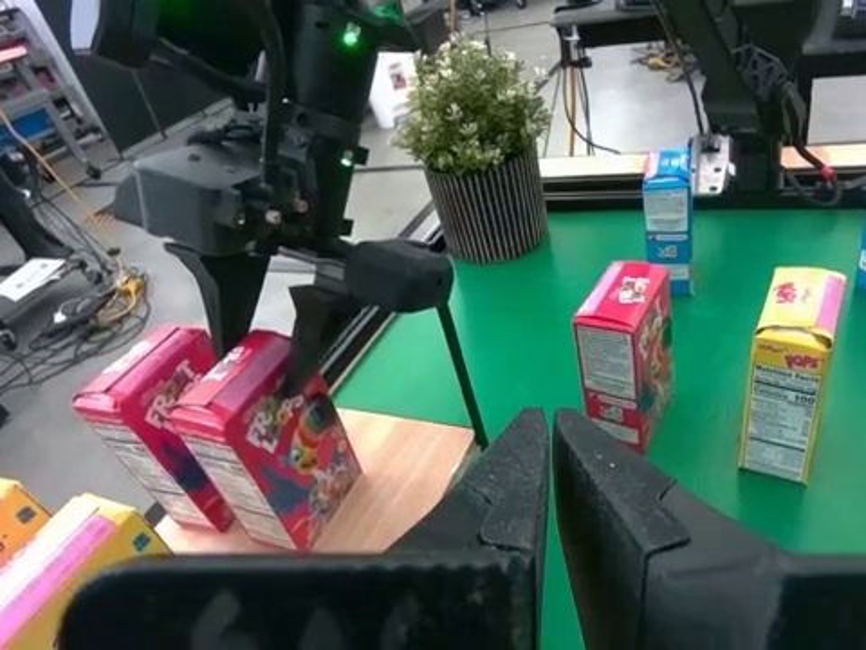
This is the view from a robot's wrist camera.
Q: Length of the yellow cereal box at pixel [792, 342] (longest side)?
A: about 137 mm
